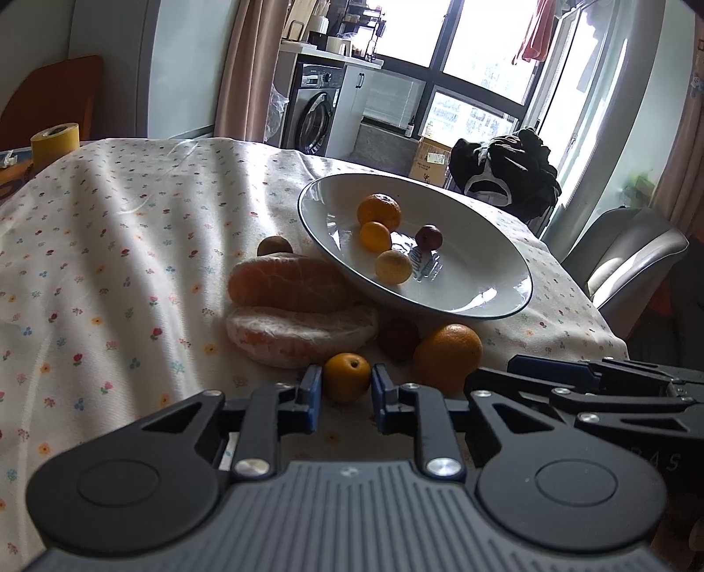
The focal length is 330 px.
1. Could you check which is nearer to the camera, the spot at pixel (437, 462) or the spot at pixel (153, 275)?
the spot at pixel (437, 462)
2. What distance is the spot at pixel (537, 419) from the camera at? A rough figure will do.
7cm
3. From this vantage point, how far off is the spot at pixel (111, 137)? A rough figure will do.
72cm
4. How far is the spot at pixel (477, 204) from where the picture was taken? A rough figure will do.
47cm
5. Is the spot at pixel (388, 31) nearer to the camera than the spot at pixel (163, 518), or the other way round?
the spot at pixel (163, 518)
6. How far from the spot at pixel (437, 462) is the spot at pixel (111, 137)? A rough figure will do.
111cm
